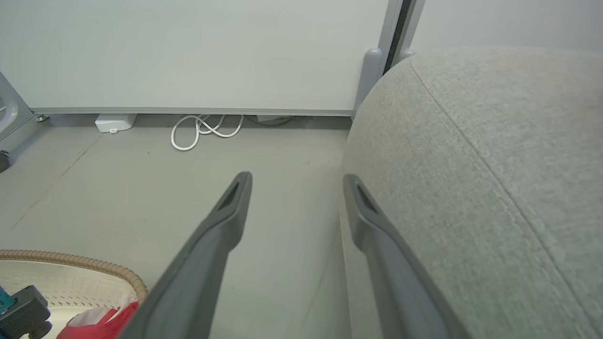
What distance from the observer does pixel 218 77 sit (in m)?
0.564

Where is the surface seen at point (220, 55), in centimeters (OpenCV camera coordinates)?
(-18.7, -26.3, 52.6)

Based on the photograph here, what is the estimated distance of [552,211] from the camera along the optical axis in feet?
0.318

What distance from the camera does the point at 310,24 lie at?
0.484 metres

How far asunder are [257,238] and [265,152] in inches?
9.77

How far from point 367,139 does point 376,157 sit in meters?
0.037

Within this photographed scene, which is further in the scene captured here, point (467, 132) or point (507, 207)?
point (467, 132)

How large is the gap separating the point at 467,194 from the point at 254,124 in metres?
0.648

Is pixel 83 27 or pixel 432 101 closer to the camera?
pixel 432 101

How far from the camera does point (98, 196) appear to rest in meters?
0.509

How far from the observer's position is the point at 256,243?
1.474 feet

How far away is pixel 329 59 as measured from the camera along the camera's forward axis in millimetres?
538

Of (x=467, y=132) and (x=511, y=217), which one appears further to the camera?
(x=467, y=132)

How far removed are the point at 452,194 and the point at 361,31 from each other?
0.481 meters

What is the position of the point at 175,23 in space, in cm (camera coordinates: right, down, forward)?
(-26.8, -31.0, 47.6)

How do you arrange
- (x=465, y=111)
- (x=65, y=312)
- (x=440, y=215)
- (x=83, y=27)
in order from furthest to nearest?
1. (x=83, y=27)
2. (x=65, y=312)
3. (x=465, y=111)
4. (x=440, y=215)

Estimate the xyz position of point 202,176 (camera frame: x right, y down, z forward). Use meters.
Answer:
(-0.242, 0.017, 0.560)

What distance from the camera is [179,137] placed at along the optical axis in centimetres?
65.7

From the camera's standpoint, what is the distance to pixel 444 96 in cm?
17.8

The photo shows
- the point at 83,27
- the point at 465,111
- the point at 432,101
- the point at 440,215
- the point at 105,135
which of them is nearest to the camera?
the point at 440,215

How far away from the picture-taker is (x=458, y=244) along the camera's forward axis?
118 mm

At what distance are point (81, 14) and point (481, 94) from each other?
720 mm

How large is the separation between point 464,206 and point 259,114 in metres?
0.582
